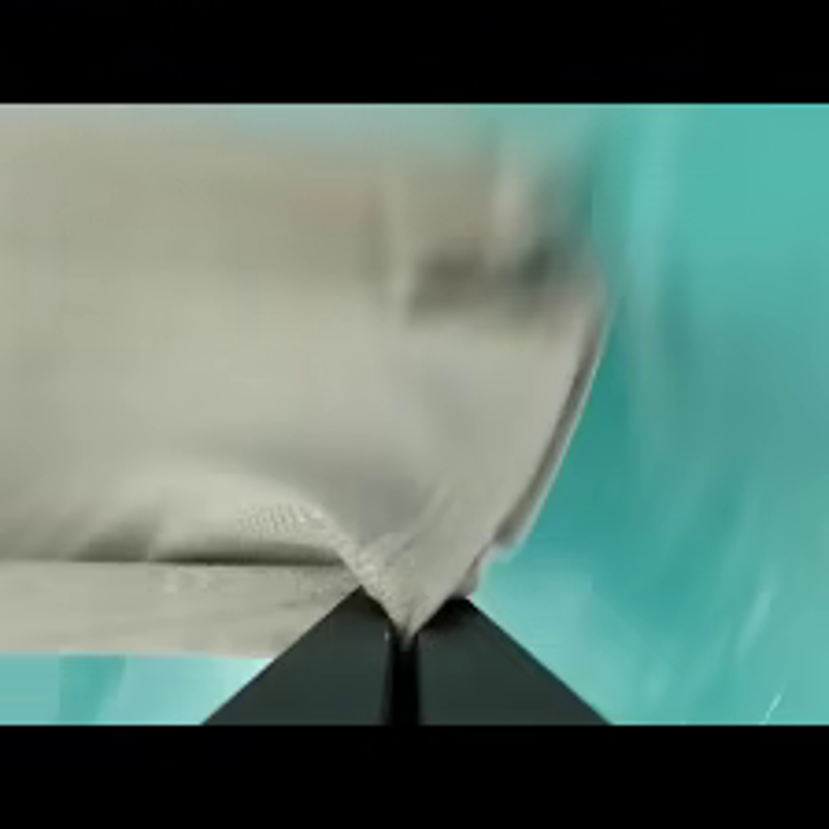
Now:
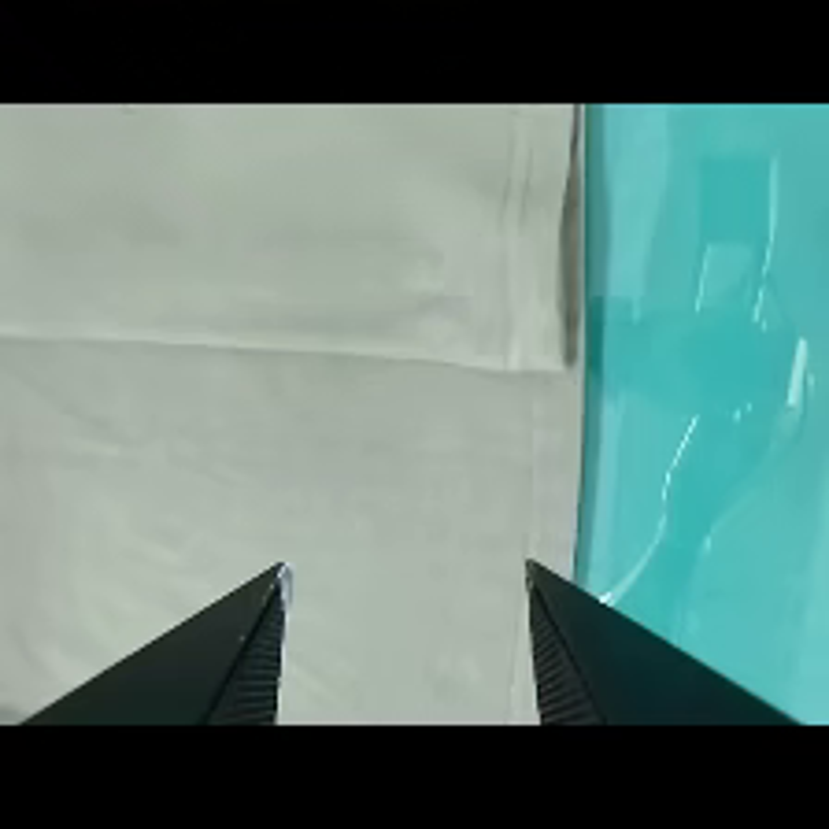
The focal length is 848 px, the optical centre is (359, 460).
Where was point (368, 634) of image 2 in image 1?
hidden
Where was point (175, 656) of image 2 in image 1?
on the gripper
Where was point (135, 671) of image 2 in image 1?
on the gripper
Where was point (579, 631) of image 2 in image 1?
on the gripper
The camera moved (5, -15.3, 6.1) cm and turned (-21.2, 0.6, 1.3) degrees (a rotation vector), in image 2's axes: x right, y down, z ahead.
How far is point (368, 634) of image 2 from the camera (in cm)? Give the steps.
Same point in image 1: hidden, so can't triangulate
Estimated depth ≈ 36.8 cm
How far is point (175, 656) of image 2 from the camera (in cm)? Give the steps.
Same point in image 1: it moves with the camera, so can't triangulate
Estimated depth ≈ 12.2 cm
